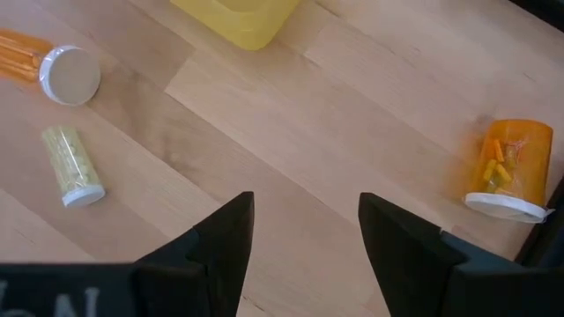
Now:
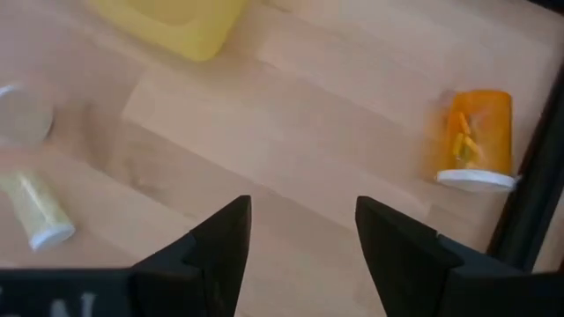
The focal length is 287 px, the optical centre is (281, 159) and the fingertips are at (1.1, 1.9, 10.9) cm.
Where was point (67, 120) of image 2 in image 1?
[112, 88]
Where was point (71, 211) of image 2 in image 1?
[103, 175]
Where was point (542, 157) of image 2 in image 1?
out of view
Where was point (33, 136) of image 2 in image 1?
[77, 98]
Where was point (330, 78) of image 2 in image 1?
[369, 85]
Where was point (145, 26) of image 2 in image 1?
[206, 10]
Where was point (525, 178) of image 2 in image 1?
[552, 213]
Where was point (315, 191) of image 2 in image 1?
[338, 190]
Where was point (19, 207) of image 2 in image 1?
[57, 163]
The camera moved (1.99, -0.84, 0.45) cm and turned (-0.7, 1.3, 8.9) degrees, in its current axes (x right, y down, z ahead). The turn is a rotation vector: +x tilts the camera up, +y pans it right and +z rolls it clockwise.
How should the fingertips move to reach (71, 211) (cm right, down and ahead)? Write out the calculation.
In image 1: (103, 175)
Lens distortion: small
Corrected for the turn = (103, 175) rotated by (0.7, -1.3, -8.9) degrees = (99, 200)
Disparity in x = 99 - 71 = 28 px
Pixels from centre = 99 - 281 = -182 px
Depth = (focal length * move right - pixels from centre * move ahead) / disparity = (287 * 1.99 - (-182) * 0.45) / 28 = (571.13 - (-81.9)) / 28 = 653.03 / 28 = 23.3 cm
Right of the camera ≈ -17.3 cm
Down from the camera ≈ 4.3 cm
Offset = (right, down, depth) - fingertips = (-17.3, 4.3, 23.3) - (1.1, 1.9, 10.9) = (-18.4, 2.4, 12.4) cm
Between the fingers? no
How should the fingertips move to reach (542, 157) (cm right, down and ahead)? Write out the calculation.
In image 1: out of view, so can't triangulate
Depth ≈ 22.8 cm
Right of the camera ≈ 21.1 cm
Down from the camera ≈ -0.2 cm
Offset = (right, down, depth) - fingertips = (21.1, -0.2, 22.8) - (1.1, 1.9, 10.9) = (20.0, -2.1, 11.9) cm
Between the fingers? no
